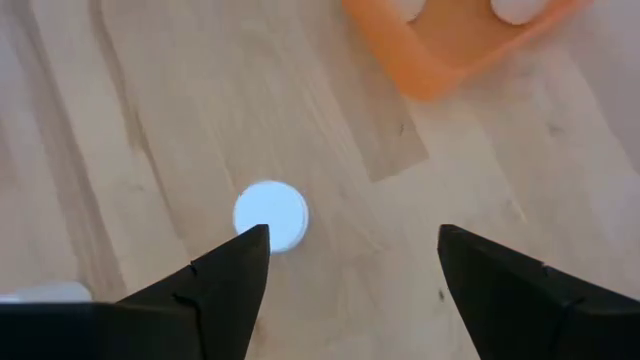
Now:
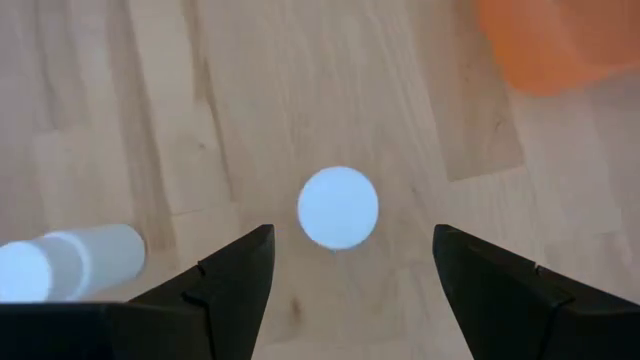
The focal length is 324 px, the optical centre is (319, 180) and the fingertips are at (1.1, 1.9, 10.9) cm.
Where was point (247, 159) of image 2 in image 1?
[187, 194]
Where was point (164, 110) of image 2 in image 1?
[98, 161]
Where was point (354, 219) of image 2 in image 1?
[283, 220]
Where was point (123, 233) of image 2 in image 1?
[69, 290]
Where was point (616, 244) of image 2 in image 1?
[513, 209]
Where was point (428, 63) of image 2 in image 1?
[334, 83]
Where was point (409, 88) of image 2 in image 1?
[322, 106]
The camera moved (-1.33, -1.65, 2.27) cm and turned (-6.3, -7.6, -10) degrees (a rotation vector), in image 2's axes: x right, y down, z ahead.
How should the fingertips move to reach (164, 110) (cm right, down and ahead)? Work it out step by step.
Same point in image 1: (98, 161)
Lens distortion: small
Corrected for the turn = (98, 161) rotated by (6.3, 7.6, 10) degrees = (162, 95)
Shift in y = 95 - 110 = -15 px
Pixels from centre = 95 - 180 = -85 px
Depth = (focal length * move down - pixels from centre * move ahead) / shift = (324 * (-1.65) - (-85) * 2.27) / (-15) = (-534.6 - (-192.95)) / (-15) = -341.65 / (-15) = 22.8 cm
Right of the camera = (x - centre x) * depth / focal length = (164 - 319) * 22.8 / 324 = -10.9 cm
Down from the camera = (y - centre y) * depth / focal length = (110 - 180) * 22.8 / 324 = -4.9 cm
From the fingertips = (right, down, depth) - fingertips = (-10.9, -4.9, 22.8) - (1.1, 1.9, 10.9) = (-12.0, -6.8, 11.9) cm
Between the fingers? no
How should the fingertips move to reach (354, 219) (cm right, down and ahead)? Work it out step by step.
Same point in image 1: (283, 220)
Lens distortion: small
Corrected for the turn = (283, 220) rotated by (6.3, 7.6, 10) degrees = (323, 181)
Shift in y = 181 - 219 = -38 px
Pixels from centre = 181 - 180 = 1 px
Depth = (focal length * move down - pixels from centre * move ahead) / shift = (324 * (-1.65) - 1 * 2.27) / (-38) = (-534.6 - 2.27) / (-38) = -536.87 / (-38) = 14.1 cm
Right of the camera = (x - centre x) * depth / focal length = (354 - 319) * 14.1 / 324 = 1.5 cm
Down from the camera = (y - centre y) * depth / focal length = (219 - 180) * 14.1 / 324 = 1.7 cm
From the fingertips = (right, down, depth) - fingertips = (1.5, 1.7, 14.1) - (1.1, 1.9, 10.9) = (0.4, -0.2, 3.2) cm
Between the fingers? no
